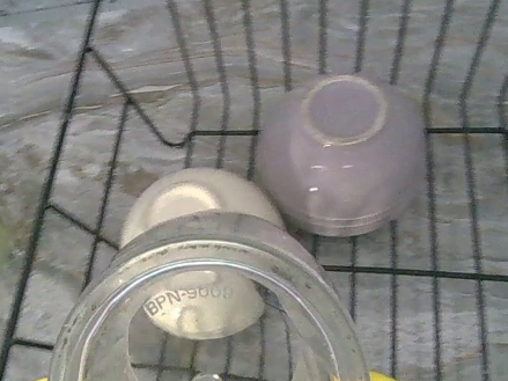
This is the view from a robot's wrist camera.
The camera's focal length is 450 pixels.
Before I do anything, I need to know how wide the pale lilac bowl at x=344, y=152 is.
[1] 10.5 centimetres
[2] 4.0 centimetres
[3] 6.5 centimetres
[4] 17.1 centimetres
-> 1
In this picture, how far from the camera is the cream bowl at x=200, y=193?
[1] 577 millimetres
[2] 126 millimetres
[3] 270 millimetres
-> 3
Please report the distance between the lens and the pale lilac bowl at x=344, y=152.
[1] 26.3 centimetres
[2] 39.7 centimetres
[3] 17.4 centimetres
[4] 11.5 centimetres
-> 1
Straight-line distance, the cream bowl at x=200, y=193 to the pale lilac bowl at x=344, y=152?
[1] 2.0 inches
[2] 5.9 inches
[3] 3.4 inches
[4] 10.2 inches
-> 3
